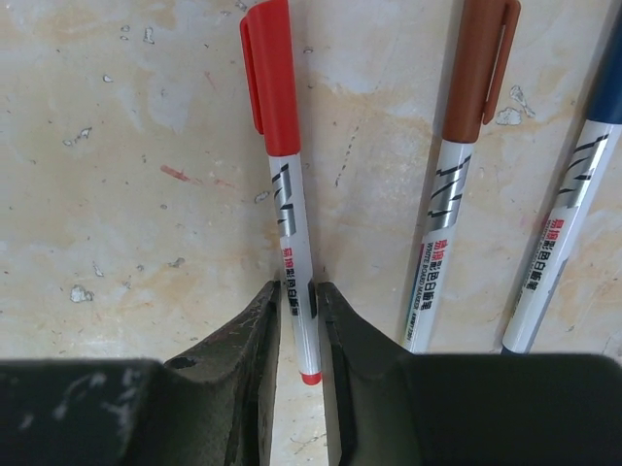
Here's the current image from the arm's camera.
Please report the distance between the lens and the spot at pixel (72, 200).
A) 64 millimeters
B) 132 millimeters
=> B
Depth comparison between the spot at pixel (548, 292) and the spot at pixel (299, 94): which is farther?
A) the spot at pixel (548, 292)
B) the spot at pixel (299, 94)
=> A
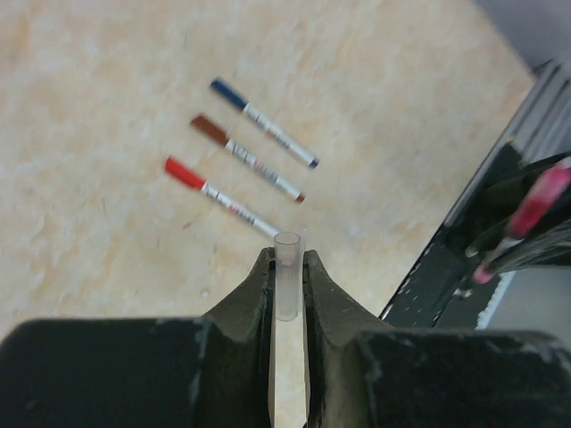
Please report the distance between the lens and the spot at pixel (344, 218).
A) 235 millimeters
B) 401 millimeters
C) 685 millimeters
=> B
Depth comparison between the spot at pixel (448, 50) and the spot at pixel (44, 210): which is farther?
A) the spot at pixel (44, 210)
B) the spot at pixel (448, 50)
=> B
